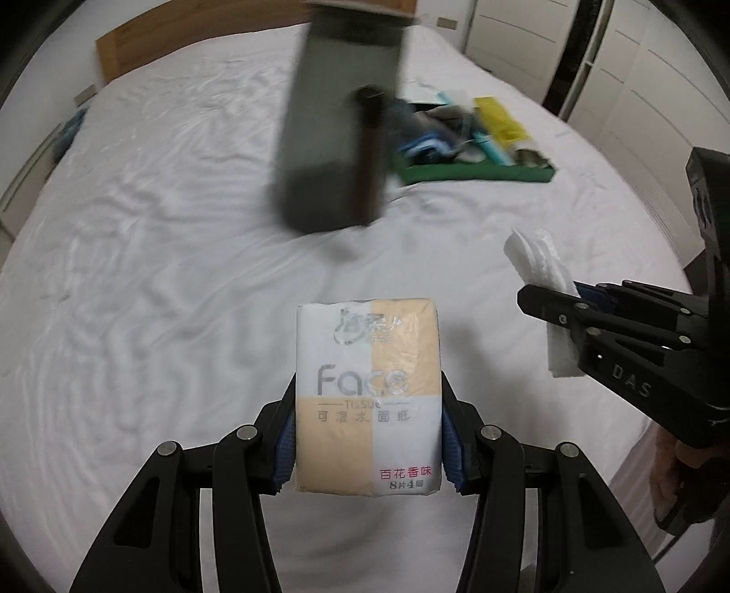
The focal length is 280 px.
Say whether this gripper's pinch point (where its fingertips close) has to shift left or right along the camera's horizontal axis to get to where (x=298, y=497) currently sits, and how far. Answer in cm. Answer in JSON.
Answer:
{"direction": "left", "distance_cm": 4.6}

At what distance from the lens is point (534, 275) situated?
0.14m

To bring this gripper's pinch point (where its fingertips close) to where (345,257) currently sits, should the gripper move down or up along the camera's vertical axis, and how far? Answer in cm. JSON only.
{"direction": "up", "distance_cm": 8.1}

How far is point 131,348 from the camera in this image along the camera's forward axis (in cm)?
19.3

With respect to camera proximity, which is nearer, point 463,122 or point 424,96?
point 463,122

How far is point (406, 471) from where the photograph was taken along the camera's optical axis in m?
0.08

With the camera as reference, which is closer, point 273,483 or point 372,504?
point 273,483

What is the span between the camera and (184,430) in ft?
0.55

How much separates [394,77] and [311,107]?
6.8cm

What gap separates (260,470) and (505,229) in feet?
1.07

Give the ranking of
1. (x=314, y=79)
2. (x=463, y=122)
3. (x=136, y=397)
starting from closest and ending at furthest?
(x=314, y=79)
(x=136, y=397)
(x=463, y=122)

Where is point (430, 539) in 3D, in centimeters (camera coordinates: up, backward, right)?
(-16.6, -14.7, 4.7)

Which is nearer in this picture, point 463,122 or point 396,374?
point 396,374

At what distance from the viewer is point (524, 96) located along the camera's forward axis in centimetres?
58.2

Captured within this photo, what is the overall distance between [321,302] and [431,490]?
6.84 inches

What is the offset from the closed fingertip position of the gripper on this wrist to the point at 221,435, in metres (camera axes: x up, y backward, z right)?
(-0.058, -0.040, -0.105)

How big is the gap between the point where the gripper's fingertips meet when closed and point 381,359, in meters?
0.04

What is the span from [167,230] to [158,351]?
0.15m

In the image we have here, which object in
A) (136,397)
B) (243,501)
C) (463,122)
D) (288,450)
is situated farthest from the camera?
(463,122)

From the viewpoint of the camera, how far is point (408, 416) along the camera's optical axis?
3.45 inches

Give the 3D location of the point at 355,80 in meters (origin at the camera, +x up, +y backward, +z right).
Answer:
(0.161, -0.149, -0.007)

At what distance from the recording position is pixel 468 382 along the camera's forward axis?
0.671 ft

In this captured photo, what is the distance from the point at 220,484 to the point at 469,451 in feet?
0.22

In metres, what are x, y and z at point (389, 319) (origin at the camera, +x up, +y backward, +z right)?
(-0.004, -0.099, 0.009)

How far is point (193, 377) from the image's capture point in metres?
0.19

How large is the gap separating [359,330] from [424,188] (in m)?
0.27

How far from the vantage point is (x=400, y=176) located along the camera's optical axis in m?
0.32
